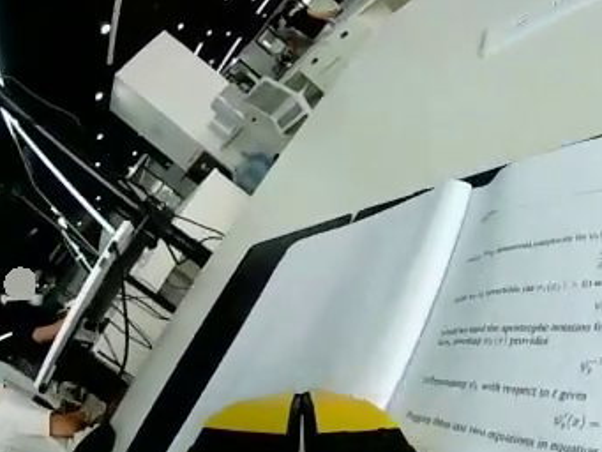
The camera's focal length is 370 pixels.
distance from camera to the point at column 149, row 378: 16 inches
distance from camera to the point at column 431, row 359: 4 inches
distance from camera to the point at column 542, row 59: 7 inches
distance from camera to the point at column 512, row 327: 3 inches
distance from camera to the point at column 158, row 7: 154 inches
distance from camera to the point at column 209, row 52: 207 inches
